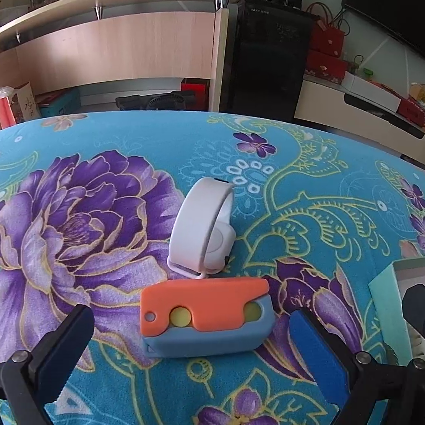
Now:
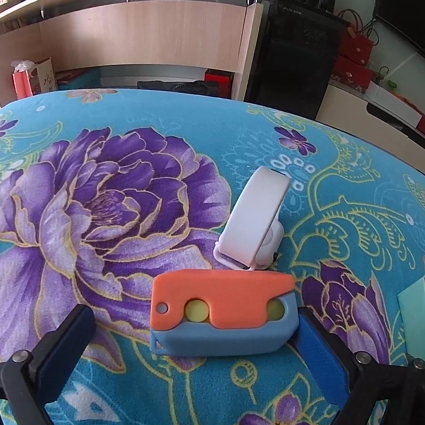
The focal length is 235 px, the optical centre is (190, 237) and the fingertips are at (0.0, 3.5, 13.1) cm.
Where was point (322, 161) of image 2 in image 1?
[282, 160]
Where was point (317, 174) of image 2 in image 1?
[275, 174]
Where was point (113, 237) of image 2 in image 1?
[82, 255]
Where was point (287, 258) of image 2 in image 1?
[240, 260]
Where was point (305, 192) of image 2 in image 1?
[261, 193]
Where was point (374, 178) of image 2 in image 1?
[341, 169]
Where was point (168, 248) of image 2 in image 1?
[128, 261]
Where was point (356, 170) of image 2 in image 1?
[319, 164]
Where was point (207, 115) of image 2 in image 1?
[167, 131]
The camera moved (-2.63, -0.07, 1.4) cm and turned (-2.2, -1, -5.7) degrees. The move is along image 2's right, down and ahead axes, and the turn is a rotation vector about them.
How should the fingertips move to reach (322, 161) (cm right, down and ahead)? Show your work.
In image 1: (282, 160)
Lens distortion: too large to triangulate
Depth by eye ≈ 19.7 cm
Right of the camera ≈ 13.1 cm
Down from the camera ≈ -7.6 cm
From the fingertips = (right, down, depth) - fingertips = (13.1, -7.6, 19.7) - (0.0, 3.5, 13.1) = (13.1, -11.1, 6.6) cm
If I closed now, would that point be between the fingertips? no
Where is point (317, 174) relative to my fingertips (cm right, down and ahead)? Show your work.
In image 1: (275, 174)
Lens distortion: too large to triangulate
Depth by eye ≈ 18.4 cm
Right of the camera ≈ 11.4 cm
Down from the camera ≈ -5.7 cm
From the fingertips = (right, down, depth) - fingertips = (11.4, -5.7, 18.4) - (0.0, 3.5, 13.1) = (11.4, -9.2, 5.3) cm
If I closed now, would that point be between the fingertips? no
